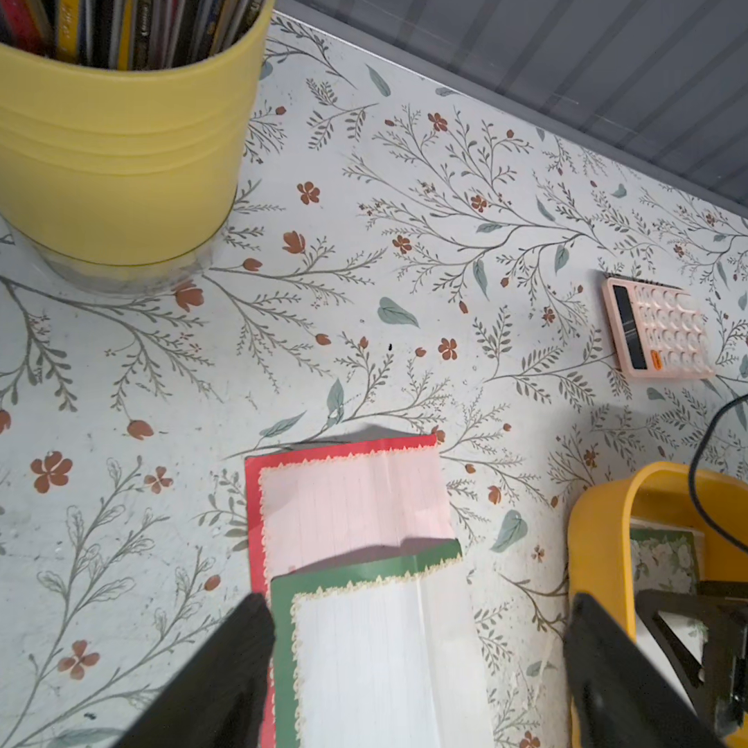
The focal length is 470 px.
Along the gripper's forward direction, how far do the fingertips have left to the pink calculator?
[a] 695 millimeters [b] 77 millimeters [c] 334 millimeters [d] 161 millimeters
[c]

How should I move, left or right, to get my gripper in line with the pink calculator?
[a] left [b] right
[b]

